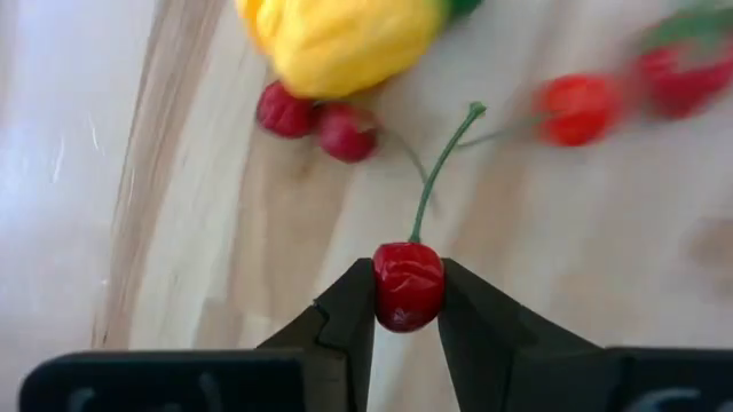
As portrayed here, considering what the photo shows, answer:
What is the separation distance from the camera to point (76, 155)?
144 millimetres

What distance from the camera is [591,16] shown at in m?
0.13

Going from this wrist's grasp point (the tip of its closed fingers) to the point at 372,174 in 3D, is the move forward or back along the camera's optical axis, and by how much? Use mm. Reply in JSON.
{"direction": "forward", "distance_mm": 33}

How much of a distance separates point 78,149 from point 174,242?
2.00 inches

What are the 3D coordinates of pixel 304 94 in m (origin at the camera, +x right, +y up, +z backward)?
(-0.019, 0.034, -0.110)

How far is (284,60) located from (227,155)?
0.183ft

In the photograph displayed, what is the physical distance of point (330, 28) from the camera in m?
0.09

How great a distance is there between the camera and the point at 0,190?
14.8cm

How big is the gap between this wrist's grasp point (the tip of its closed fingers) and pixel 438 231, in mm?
43

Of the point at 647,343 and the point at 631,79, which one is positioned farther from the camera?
the point at 647,343

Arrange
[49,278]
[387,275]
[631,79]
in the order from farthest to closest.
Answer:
[49,278] > [631,79] > [387,275]

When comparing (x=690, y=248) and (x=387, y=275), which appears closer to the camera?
(x=387, y=275)

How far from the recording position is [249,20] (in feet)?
0.33

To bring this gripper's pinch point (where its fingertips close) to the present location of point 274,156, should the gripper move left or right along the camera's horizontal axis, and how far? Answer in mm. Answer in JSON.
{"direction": "left", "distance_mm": 47}

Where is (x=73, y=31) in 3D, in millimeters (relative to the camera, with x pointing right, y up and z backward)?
(-108, 65, -133)

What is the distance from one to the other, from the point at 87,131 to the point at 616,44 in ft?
0.65

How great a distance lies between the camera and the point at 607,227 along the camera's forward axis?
14.5 centimetres

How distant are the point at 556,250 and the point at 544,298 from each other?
0.02 metres

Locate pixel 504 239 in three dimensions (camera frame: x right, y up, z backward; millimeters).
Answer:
(54, -12, -147)

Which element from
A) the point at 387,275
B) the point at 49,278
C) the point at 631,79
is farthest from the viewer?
the point at 49,278

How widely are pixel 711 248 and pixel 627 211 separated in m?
0.04

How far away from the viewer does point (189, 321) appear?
0.522 feet

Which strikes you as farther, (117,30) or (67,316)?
(67,316)

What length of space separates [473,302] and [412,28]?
2.82 inches

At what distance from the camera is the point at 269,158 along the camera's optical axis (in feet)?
0.47

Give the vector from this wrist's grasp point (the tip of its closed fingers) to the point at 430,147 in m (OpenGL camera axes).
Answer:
(0.013, 0.043, -0.030)

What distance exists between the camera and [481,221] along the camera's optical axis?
146 millimetres
